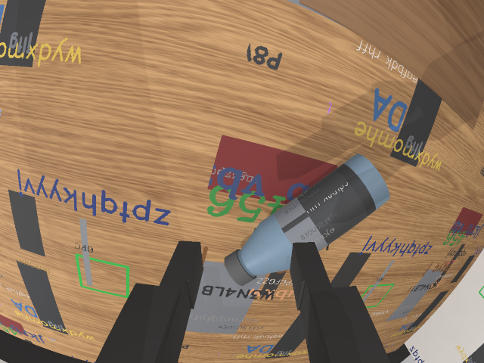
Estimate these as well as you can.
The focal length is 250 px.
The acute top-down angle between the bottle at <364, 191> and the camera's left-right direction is 36°.
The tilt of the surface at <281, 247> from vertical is 57°.
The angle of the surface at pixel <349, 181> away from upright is 27°.
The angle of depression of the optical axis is 63°.
